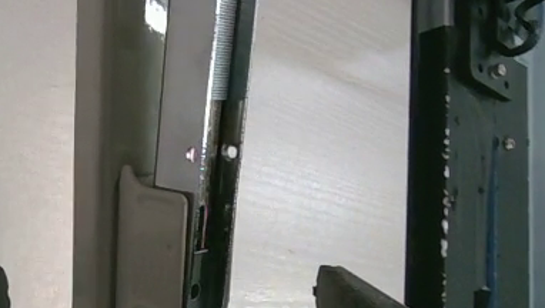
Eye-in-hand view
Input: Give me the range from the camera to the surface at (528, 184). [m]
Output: 0.490
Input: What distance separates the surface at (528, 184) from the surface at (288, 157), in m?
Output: 0.262
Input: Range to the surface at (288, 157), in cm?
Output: 30.1
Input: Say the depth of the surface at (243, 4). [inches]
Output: 5.2
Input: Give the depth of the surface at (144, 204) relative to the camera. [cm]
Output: 13.6
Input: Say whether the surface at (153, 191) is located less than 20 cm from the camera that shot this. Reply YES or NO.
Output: YES
